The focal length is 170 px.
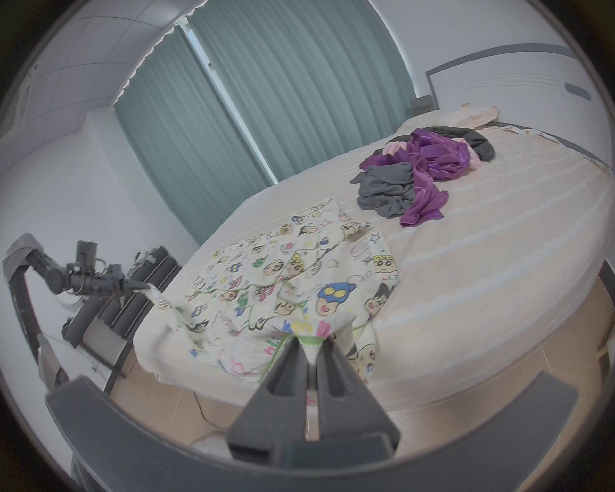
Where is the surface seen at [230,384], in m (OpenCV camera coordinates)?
(-0.126, 0.227, 0.206)

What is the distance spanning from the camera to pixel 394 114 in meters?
1.244

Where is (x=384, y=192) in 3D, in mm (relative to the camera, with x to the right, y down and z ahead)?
(160, -110, 315)

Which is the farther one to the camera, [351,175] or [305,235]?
[351,175]

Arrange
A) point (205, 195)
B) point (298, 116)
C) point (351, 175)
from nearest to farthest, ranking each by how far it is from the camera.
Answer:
1. point (351, 175)
2. point (298, 116)
3. point (205, 195)

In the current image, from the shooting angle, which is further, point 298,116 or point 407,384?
point 298,116

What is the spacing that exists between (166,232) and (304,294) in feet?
8.102

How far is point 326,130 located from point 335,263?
1.591 m

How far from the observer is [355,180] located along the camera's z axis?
0.541m

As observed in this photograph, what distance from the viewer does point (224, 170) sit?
1644mm

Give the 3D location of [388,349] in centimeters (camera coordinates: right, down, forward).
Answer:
(8.6, 11.1, 14.8)

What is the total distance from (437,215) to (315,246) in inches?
9.43

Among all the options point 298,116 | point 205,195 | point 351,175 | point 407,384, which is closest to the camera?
point 407,384

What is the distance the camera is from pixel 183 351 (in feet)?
0.873

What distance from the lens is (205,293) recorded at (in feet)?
1.305

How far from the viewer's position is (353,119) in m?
1.310

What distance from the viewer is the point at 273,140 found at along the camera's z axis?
1.454 m

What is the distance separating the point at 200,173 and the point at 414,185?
2.138 meters

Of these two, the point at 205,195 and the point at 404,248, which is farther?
the point at 205,195

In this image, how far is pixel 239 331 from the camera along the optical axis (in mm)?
247

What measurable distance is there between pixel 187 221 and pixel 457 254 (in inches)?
105.12

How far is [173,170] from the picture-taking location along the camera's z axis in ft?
5.182

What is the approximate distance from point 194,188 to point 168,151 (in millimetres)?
581
